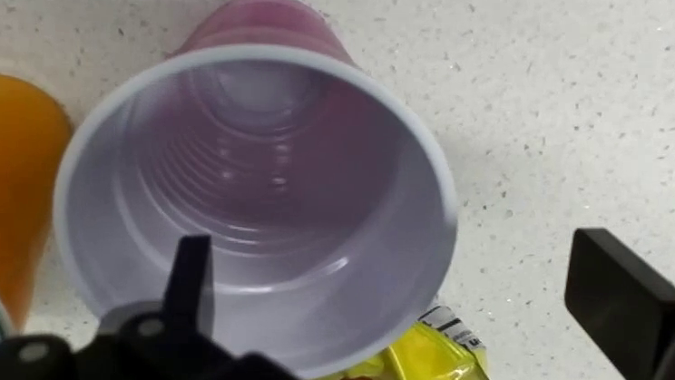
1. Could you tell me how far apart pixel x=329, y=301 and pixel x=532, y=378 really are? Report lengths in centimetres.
Approximately 18.8 cm.
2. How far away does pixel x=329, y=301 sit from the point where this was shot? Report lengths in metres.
Looks like 0.185 m.
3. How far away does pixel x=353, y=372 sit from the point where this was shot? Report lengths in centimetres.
Roughly 25.0 cm.
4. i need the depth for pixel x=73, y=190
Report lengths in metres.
Depth: 0.148 m.
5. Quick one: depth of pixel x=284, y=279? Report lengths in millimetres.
Close to 194 mm.
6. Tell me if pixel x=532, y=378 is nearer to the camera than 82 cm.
Yes
